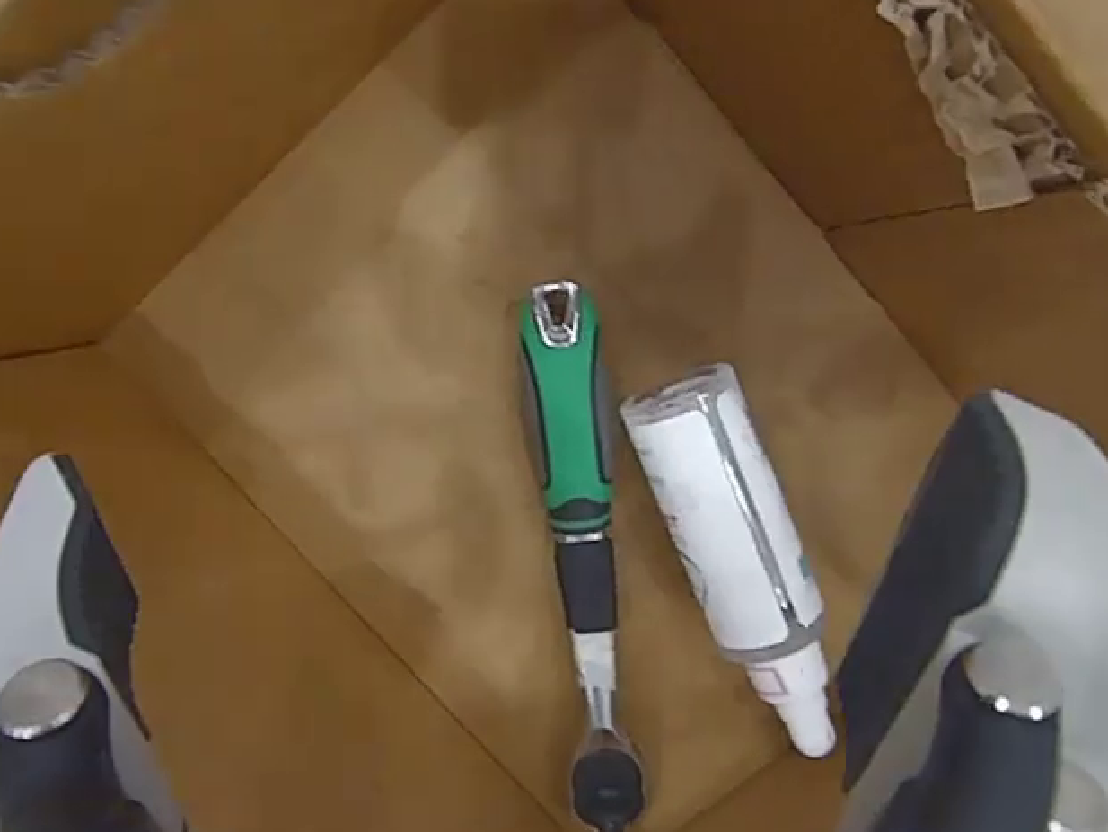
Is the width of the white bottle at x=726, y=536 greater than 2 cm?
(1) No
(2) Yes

2

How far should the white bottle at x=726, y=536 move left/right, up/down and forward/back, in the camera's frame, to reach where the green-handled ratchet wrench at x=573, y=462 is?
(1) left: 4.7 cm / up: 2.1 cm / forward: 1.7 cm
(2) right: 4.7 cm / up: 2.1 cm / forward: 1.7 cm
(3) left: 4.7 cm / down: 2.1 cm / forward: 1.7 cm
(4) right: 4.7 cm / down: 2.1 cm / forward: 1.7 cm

1

